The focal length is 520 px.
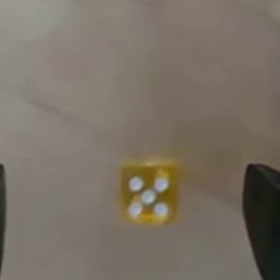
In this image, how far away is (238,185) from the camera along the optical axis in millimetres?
139

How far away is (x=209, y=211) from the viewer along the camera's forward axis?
14.0 centimetres

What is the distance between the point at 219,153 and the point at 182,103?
0.016m

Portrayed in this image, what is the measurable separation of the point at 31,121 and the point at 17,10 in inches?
1.18

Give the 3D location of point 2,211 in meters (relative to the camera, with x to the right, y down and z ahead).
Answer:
(-0.026, 0.014, 0.099)

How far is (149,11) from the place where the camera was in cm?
13.4

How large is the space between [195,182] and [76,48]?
0.046 m

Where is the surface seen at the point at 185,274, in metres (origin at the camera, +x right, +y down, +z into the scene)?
(0.011, 0.035, 0.142)

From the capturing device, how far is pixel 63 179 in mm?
140

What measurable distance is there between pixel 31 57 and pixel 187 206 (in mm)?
57

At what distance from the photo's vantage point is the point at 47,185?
14.0 centimetres

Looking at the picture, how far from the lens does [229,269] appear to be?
5.55 inches

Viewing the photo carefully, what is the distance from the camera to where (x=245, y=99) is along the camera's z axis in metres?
0.136

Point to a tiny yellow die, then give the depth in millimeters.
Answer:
(149, 193), 138 millimeters

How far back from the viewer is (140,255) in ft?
0.464
